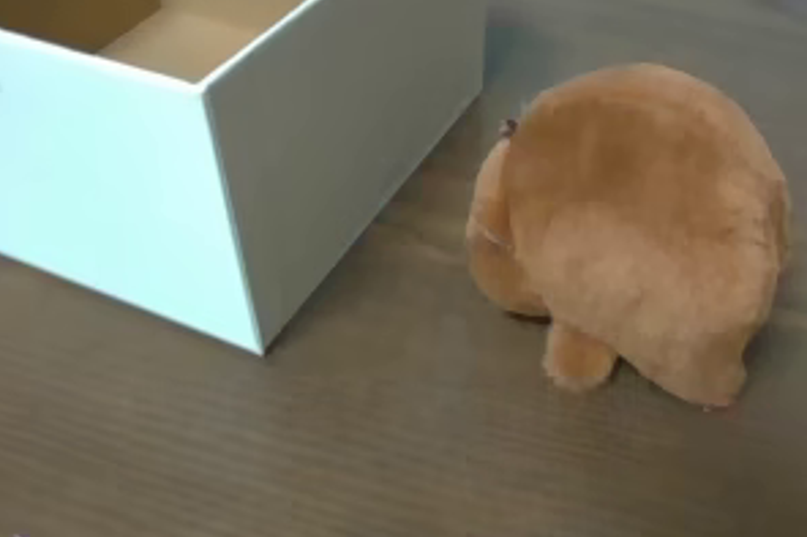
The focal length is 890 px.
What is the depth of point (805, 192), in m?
0.364
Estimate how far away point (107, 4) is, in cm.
41.8
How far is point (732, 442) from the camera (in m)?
0.276
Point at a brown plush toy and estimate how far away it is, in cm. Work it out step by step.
Pixel: (625, 224)
Edges: (472, 210), (786, 248)
Apparent size = √((786 - 472)² + (248 - 210)²) = 316 px
Physical size ≈ 9.4 cm
Distance = focal length · physical size / apparent size = 890 · 9.4 / 316 = 26.5 cm
